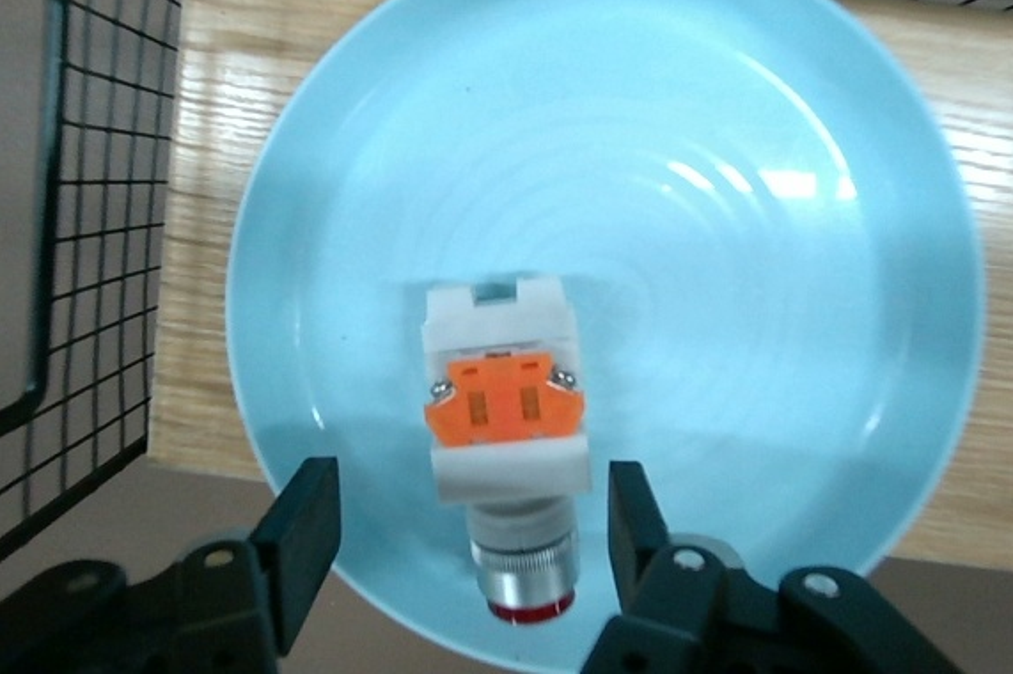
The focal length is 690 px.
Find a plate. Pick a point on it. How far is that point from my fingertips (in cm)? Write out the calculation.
Where the fingertips would meet: at (471, 515), depth ≈ 16.4 cm
Plate: at (637, 116), depth ≈ 17.7 cm
Ahead = object depth − fingertip depth = 17.7 − 16.4 = 1.3 cm
Right of the fingertips ≈ 4.2 cm
Down from the fingertips ≈ -9.8 cm
Total distance = √(ahead² + right² + down²) = √(1.3² + 4.2² + (-9.8)²) = 10.7 cm
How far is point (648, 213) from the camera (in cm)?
18.1
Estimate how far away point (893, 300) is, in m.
0.182
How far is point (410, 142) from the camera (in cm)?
17.8
